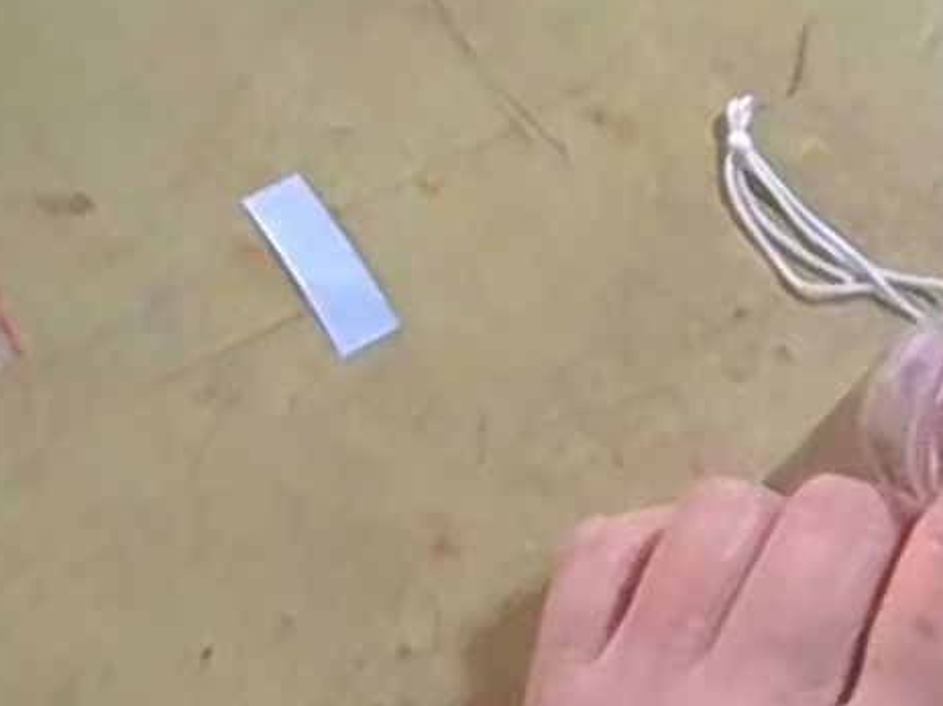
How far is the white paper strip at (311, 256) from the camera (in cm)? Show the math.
Edge pixels: (270, 184), (374, 346)
Actual span ≈ 4.5 cm
Span in the image = √((374 - 270)² + (346 - 184)²) = 193 px
Focal length ≈ 1550 px
Depth = focal length · actual span / span in the image = 1550 · 4.5 / 193 = 36.1 cm
